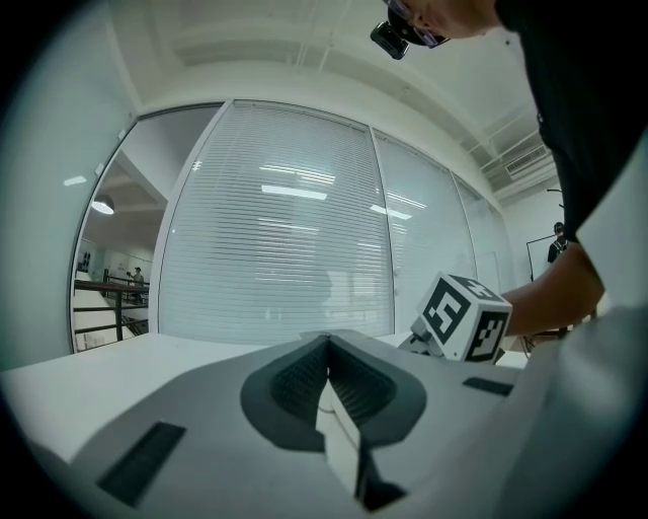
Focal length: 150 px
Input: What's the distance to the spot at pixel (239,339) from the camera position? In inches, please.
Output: 20.1 inches.
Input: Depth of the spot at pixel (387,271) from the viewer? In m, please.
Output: 0.758 metres.
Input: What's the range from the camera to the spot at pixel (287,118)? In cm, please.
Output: 77.4 centimetres.
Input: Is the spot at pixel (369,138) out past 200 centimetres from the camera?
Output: Nope.
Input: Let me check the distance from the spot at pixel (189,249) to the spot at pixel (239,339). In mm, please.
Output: 417 millimetres.
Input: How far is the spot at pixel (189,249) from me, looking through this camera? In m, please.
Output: 0.512 metres.
